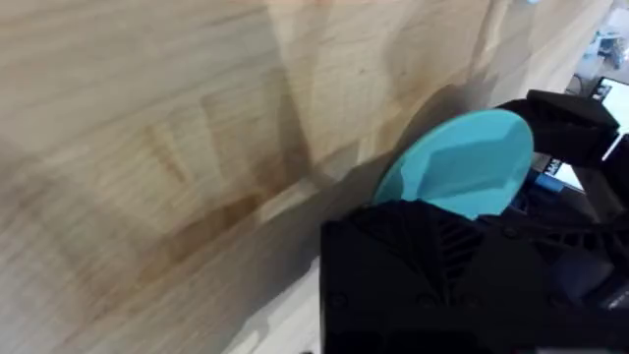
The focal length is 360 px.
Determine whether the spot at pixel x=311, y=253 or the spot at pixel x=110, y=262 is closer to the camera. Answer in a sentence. Of the spot at pixel x=110, y=262 and the spot at pixel x=311, y=253, the one nearer the lens is the spot at pixel x=110, y=262.
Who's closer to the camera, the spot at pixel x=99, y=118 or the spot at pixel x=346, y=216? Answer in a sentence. Of the spot at pixel x=99, y=118 and the spot at pixel x=346, y=216, the one in front from the camera's view is the spot at pixel x=99, y=118.
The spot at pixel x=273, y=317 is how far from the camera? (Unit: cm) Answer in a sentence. By my estimate, the spot at pixel x=273, y=317 is 17.2 centimeters from the camera.
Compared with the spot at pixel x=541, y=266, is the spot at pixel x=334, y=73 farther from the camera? No
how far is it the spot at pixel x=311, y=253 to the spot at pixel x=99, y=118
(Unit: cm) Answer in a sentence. The direct distance between the spot at pixel x=311, y=253 and the spot at pixel x=99, y=118 works out to 12.0 centimeters.
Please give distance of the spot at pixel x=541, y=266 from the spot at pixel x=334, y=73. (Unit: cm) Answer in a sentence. In the real scene, the spot at pixel x=541, y=266 and the spot at pixel x=334, y=73 are separated by 10.9 centimeters, point to point.
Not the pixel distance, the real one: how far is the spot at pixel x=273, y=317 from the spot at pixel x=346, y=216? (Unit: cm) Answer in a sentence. As the crow flies, the spot at pixel x=273, y=317 to the spot at pixel x=346, y=216 is 6.0 centimeters.
